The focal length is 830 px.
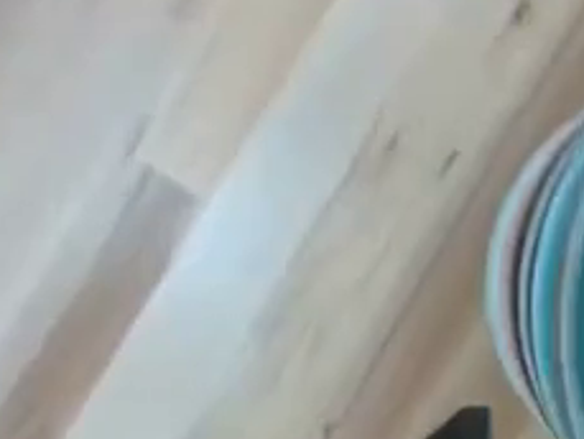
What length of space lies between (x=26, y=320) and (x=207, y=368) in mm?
79

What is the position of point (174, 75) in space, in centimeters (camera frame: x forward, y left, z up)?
(39.3, 4.8, 6.2)

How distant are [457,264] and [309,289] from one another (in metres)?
0.068

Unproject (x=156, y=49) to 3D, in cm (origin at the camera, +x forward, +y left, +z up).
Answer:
(39.4, 5.5, 7.3)

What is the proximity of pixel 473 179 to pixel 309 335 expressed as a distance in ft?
0.338

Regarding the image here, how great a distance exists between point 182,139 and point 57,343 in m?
0.104

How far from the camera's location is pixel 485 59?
379mm

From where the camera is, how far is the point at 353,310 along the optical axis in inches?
14.94

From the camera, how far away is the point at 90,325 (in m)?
0.391

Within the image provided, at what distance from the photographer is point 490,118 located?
37.8 cm

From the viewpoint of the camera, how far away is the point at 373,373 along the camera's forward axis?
37.7 cm

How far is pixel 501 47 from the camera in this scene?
14.92 inches

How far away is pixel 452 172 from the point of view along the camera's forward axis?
378mm

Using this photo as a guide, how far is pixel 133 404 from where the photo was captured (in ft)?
1.271

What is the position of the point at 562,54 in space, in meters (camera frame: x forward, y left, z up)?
(0.376, -0.125, 0.078)

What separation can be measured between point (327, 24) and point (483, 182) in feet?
0.325

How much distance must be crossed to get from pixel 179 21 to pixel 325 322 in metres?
0.146

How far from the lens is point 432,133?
1.247 ft
